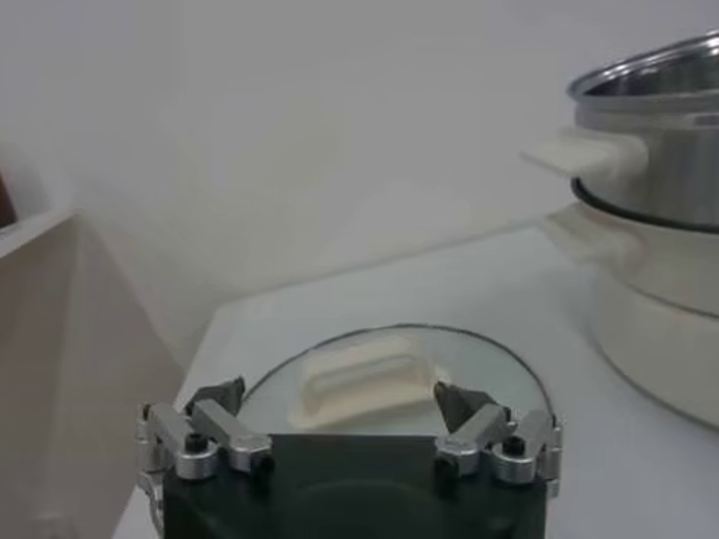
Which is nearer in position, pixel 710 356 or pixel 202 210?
pixel 710 356

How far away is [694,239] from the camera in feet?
0.880

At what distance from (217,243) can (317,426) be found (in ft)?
1.292

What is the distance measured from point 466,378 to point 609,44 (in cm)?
47.0

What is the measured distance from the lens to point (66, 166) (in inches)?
25.35

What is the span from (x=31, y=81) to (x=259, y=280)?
403mm

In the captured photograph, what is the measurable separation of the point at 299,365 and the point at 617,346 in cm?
28.7

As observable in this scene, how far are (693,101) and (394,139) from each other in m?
0.427

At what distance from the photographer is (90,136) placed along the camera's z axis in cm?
63.1

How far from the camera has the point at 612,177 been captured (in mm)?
291

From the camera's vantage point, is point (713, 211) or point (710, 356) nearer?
point (713, 211)

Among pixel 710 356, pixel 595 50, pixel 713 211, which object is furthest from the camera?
pixel 595 50

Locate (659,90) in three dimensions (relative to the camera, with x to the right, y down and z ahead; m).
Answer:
(0.246, -0.147, 0.418)

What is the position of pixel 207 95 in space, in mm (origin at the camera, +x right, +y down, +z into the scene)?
(-199, -226, 618)

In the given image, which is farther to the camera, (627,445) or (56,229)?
(56,229)

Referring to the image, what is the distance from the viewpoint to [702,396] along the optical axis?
12.10 inches

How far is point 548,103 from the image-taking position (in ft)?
2.100

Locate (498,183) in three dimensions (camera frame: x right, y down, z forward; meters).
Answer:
(0.188, -0.116, 0.676)

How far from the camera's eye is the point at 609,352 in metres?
0.385

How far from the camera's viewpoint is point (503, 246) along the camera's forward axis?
2.152 feet

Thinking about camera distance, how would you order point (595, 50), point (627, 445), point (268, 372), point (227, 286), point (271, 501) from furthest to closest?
point (227, 286)
point (595, 50)
point (268, 372)
point (627, 445)
point (271, 501)

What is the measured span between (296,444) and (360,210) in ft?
1.786

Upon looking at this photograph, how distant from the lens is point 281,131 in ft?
2.095
